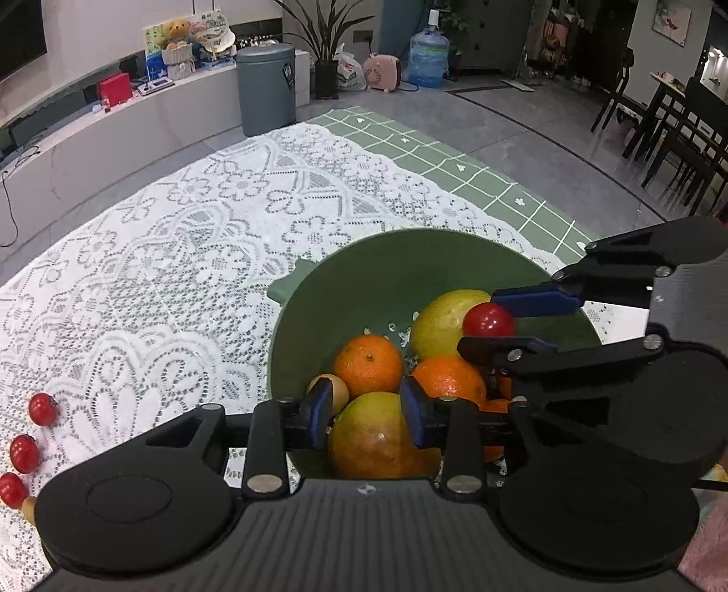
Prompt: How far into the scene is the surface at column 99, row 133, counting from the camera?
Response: Roughly 894 mm.

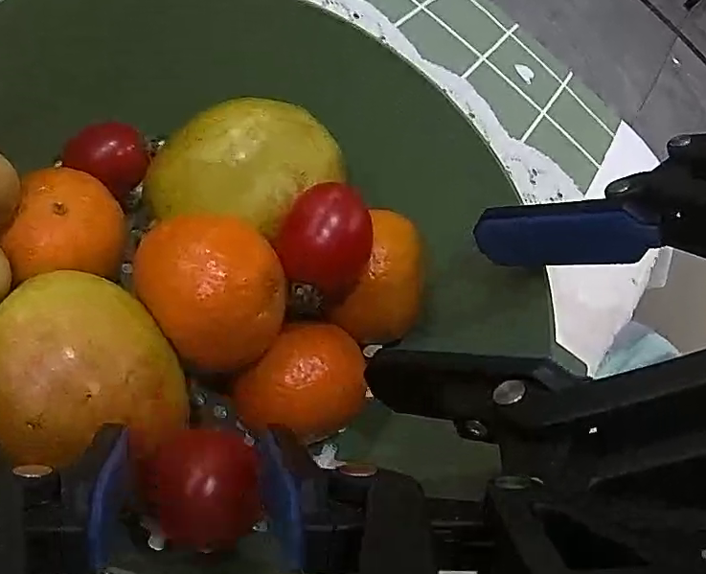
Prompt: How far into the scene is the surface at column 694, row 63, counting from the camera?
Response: Roughly 1780 mm.

